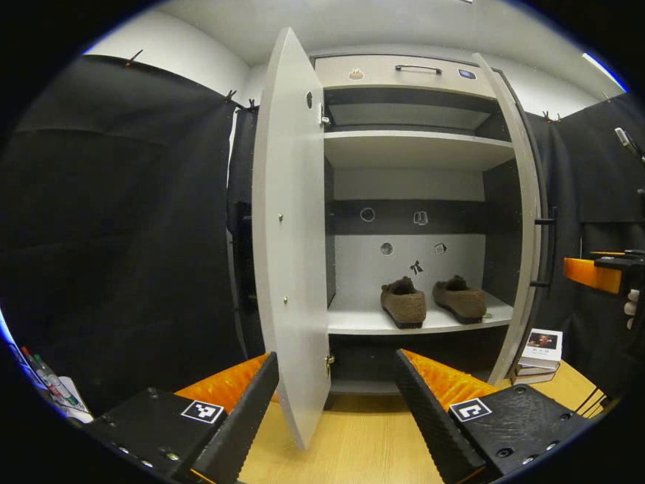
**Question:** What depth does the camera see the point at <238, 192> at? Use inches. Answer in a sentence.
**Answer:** The estimated depth of the point at <238, 192> from the camera is 42.7 inches.

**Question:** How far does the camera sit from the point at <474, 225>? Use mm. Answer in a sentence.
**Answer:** The point at <474, 225> appears at a camera distance of 643 millimeters.

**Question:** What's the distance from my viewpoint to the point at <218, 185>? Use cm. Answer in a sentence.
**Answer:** In this image, the depth of the point at <218, 185> is roughly 100.3 centimeters.

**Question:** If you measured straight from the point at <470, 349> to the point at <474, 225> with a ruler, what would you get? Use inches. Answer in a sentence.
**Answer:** The point at <474, 225> lies at a distance from the point at <470, 349> of about 17.5 inches.

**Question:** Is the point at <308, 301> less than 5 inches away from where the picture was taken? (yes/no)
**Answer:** No

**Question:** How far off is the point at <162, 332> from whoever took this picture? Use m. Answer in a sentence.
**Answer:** The point at <162, 332> is at a depth of 0.683 meters.

